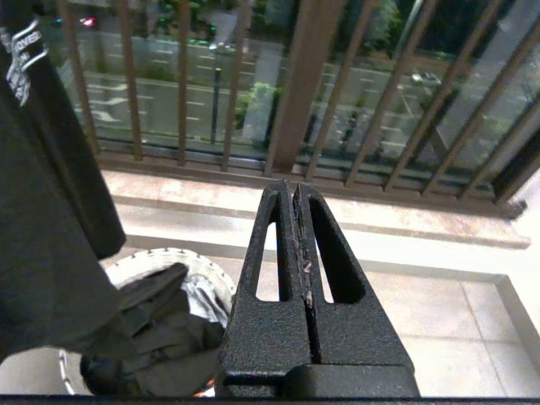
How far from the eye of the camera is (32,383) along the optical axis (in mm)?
919

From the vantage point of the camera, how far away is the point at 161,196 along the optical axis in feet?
3.478

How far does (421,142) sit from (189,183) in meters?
0.698

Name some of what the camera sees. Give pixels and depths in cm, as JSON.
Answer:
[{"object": "laundry basket", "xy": [192, 266], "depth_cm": 88.2}]

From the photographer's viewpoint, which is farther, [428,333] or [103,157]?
[428,333]

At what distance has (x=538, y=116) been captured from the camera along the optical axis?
1059mm

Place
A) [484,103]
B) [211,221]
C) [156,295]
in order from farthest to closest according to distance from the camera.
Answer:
[211,221]
[484,103]
[156,295]

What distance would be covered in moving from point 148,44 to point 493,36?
806 mm

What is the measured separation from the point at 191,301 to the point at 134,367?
0.662ft

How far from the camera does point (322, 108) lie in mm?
995

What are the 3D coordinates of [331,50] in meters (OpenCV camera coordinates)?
(0.147, -0.367, 0.879)

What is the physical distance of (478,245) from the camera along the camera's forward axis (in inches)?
47.27

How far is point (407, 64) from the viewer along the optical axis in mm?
874

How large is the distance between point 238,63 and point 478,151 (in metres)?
0.777

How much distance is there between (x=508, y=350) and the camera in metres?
1.244

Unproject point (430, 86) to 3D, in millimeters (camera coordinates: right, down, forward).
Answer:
(410, -296, 935)

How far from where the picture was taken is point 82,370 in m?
0.708

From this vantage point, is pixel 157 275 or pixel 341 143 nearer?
pixel 157 275
